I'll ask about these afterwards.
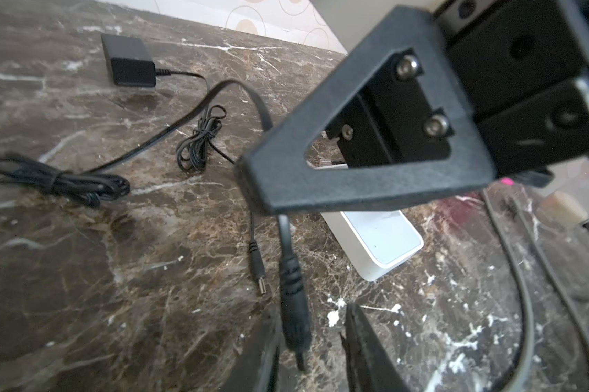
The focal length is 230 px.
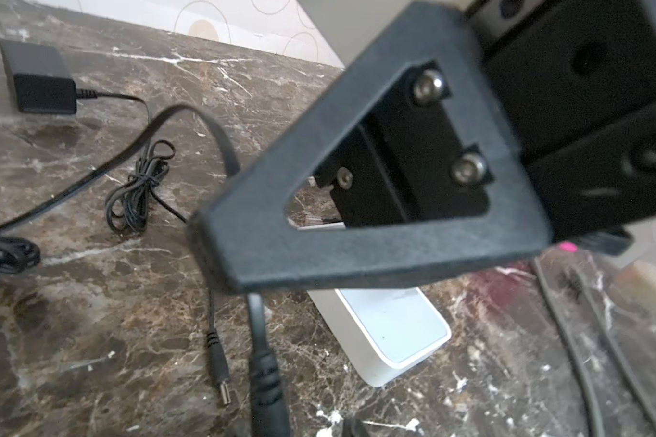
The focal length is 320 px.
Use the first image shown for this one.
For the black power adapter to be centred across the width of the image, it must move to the right.
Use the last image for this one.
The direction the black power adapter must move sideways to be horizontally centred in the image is right.
